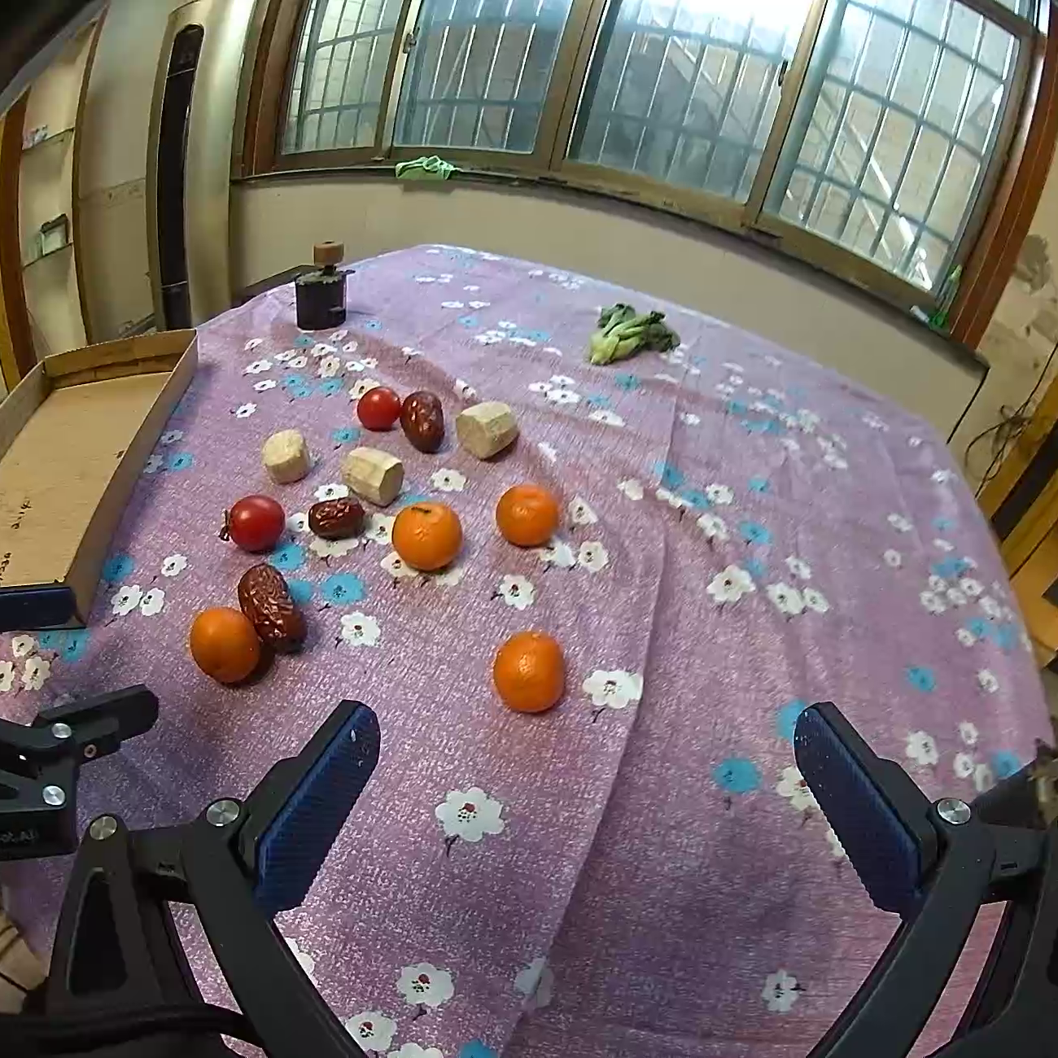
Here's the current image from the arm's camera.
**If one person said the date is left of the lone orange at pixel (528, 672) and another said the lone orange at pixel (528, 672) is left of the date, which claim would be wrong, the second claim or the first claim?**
the second claim

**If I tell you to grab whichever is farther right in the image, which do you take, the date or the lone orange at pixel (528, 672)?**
the lone orange

